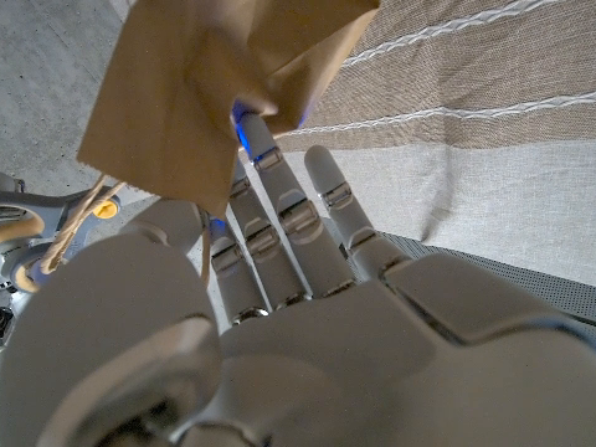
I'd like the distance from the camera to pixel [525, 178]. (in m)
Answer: 0.450m, roughly.
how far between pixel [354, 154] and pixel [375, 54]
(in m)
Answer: That's roughly 0.198m.
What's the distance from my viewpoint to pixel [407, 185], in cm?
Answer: Its depth is about 59.0cm.
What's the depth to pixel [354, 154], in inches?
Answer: About 23.9in from the camera.
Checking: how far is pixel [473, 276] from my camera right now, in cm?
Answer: I'd estimate 7.1cm.
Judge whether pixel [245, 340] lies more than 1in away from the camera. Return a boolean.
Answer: true
